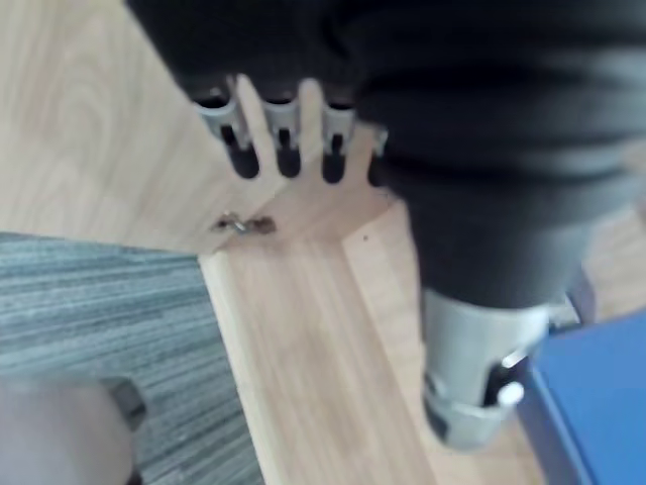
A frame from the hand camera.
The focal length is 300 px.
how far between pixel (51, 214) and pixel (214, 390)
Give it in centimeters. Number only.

34

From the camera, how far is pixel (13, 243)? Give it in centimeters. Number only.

41

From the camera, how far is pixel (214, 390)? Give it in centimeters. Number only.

51

